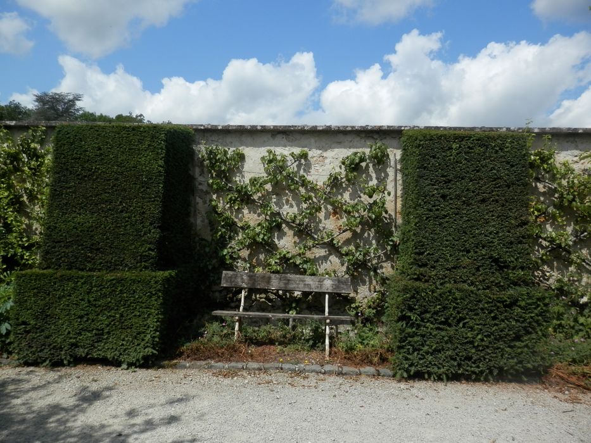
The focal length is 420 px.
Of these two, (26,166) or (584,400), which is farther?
(26,166)

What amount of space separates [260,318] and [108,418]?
2.25 meters

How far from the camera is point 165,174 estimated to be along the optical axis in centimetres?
526

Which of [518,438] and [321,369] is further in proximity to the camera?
[321,369]

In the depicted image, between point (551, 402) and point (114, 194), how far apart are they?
17.4 feet

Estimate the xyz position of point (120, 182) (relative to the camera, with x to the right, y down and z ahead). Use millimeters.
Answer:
(-2149, -477, 5180)

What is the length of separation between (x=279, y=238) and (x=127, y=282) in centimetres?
225

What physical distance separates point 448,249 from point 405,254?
0.57 m

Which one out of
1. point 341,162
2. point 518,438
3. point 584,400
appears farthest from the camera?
point 341,162

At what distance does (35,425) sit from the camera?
3582mm

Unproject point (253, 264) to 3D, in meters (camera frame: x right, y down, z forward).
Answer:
(-0.62, 0.64, 6.29)

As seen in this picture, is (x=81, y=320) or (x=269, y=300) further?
(x=269, y=300)

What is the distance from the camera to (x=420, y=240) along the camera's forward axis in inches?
197

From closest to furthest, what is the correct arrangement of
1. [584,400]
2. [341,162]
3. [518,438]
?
[518,438] < [584,400] < [341,162]

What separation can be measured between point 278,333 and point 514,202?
11.0ft

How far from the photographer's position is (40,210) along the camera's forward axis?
246 inches

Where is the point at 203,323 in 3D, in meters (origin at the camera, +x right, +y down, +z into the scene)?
(-1.27, 1.40, 5.83)

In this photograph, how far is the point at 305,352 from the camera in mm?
5332

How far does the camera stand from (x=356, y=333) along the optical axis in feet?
18.4

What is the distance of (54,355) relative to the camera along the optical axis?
4.85 metres

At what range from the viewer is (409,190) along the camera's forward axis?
5.25m

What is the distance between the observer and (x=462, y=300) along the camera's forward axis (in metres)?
4.71

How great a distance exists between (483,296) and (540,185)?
2204 mm
